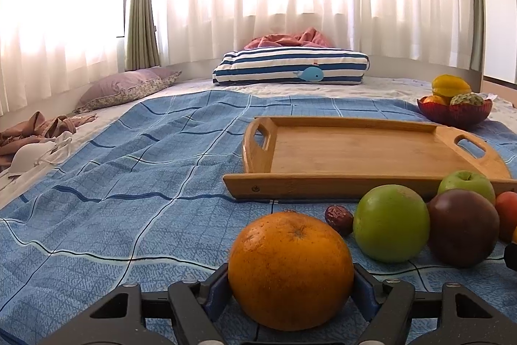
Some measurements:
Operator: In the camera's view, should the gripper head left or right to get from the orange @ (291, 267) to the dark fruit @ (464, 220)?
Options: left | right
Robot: right
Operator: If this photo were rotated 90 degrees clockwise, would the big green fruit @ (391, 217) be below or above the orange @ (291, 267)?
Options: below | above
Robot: below
